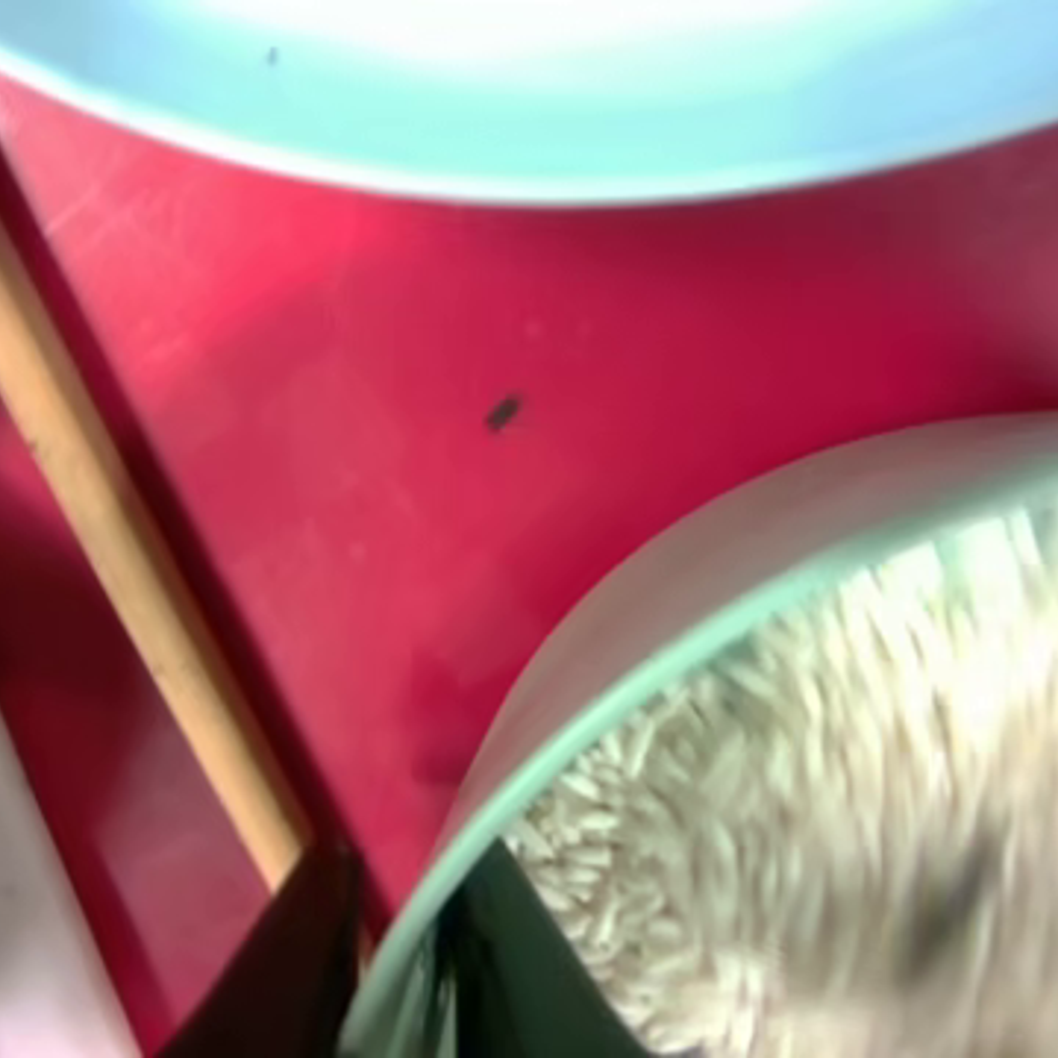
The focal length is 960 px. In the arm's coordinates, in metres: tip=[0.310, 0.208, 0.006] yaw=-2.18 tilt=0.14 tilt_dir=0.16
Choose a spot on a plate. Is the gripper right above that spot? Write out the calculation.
Plate: at (480, 101)
Going straight down, the gripper lands at: (414, 792)
Offset right in the picture ≈ 0.006 m
Offset up in the picture ≈ 0.071 m
Picture right, in the arm's axes = (cos(yaw), sin(yaw)) = (cos(-2.18), sin(-2.18)) = (-0.572, -0.820)
Picture up, in the arm's axes = (-sin(yaw), cos(yaw)) = (0.820, -0.572)
Move = offset right × picture right + offset up × picture up = 0.006 × (-0.572, -0.820) + 0.071 × (0.820, -0.572) = (0.055, -0.046) m
New position = tip + move = (0.310, 0.208) + (0.055, -0.046) = (0.365, 0.162) m
Distance to move = √(0.055² + (-0.046)²) = 0.072 m
Lined up (within 0.02 m)? 0.072 ≥ 0.02, so no
